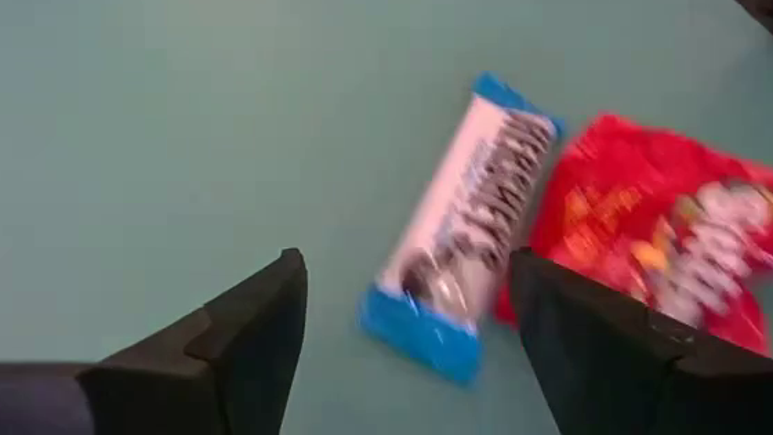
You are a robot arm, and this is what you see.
Please say if the white-and-blue bar seen at (468, 220) is on the left or right of the tool.
Answer: Right for the white-and-blue bar seen at (468, 220).
how much further forward from the fingertips to the white-and-blue bar seen at (468, 220)
Answer: The white-and-blue bar seen at (468, 220) is 1.8 cm ahead.
In the wrist camera, up or down from the end effector centerline, how far is the white-and-blue bar seen at (468, 220)?
Answer: Should be 0.5 cm up.
